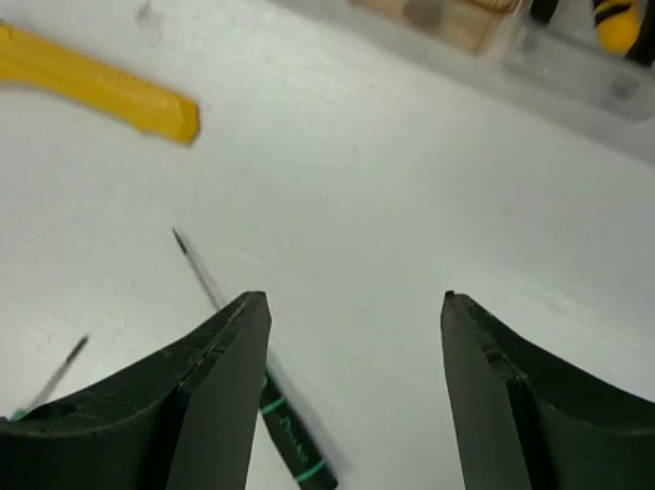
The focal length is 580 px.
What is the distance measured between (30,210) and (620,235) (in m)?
0.293

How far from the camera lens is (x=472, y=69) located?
274 millimetres

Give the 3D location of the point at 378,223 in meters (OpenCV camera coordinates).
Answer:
(0.025, -0.010, 0.280)

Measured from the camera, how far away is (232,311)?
0.417 ft

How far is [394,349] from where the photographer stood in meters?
0.280

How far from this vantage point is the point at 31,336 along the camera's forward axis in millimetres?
302

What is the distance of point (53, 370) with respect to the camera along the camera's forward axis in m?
0.301

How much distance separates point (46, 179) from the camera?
0.300 metres

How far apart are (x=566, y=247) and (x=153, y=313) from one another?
0.669ft

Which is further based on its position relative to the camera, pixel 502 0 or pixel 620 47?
pixel 502 0

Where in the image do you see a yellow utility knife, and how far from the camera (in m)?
(78, 82), 0.286 m

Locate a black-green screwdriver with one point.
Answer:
(262, 395)

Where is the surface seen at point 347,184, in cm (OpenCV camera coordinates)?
(1.0, -3.0, 28.1)

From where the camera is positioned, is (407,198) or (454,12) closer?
(454,12)

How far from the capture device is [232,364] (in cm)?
11.3

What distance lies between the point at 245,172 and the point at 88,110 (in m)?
0.088

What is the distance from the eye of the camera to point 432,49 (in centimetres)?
27.6

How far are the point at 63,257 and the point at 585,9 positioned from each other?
0.285m

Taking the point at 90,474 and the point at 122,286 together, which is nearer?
the point at 90,474
